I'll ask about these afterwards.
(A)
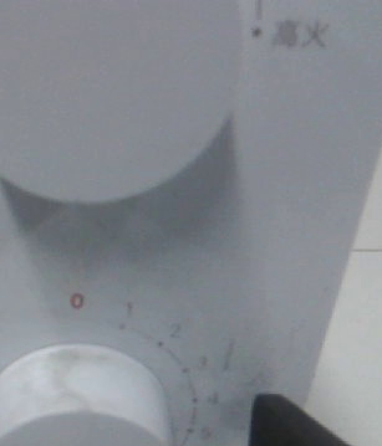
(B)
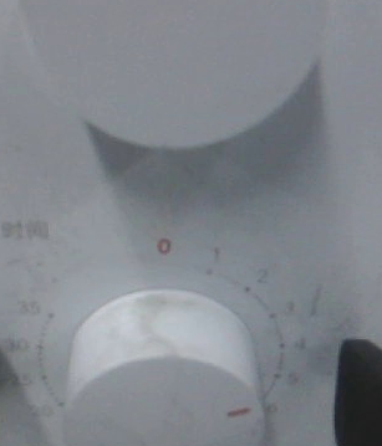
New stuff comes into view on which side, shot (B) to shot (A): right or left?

right

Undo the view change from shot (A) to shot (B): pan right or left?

right

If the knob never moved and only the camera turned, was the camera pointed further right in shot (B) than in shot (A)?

no

